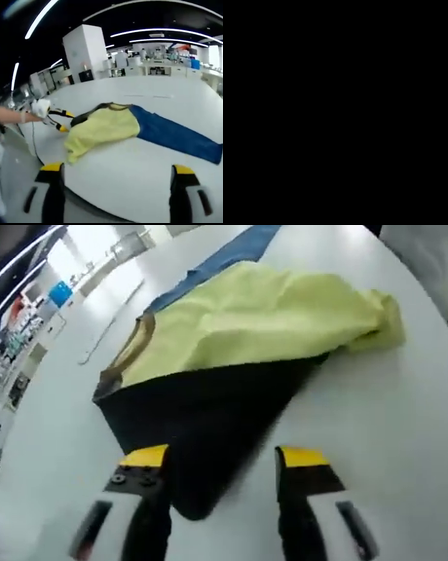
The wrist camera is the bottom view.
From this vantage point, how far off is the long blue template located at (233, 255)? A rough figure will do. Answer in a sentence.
That's 0.33 meters.
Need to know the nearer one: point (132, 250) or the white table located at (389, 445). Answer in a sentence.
The white table located at (389, 445) is nearer the lens.
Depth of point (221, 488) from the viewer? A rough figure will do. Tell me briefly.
Approximately 0.14 meters.
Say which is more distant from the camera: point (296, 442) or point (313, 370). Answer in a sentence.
Point (313, 370) is more distant.
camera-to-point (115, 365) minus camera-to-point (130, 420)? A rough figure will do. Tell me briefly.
By about 0.09 meters.
